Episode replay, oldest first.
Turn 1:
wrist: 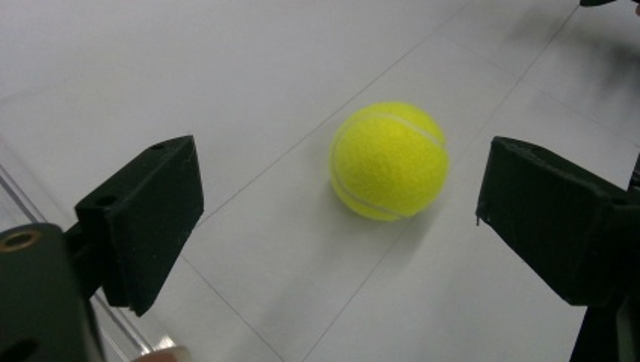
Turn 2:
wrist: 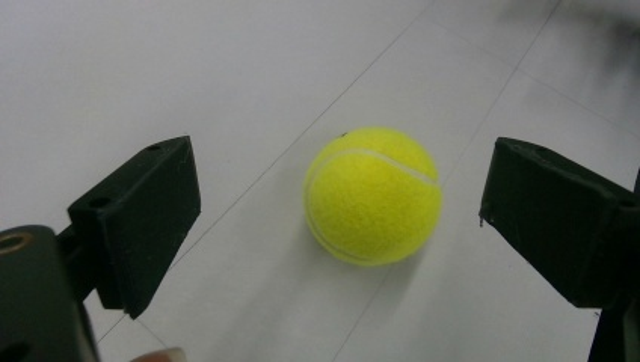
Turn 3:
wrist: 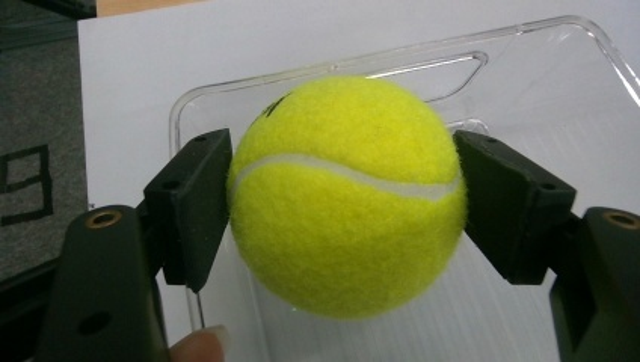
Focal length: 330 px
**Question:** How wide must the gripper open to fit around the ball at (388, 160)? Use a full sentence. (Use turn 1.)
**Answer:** The span of the ball at (388, 160) from edge to edge is 6.3 cm.

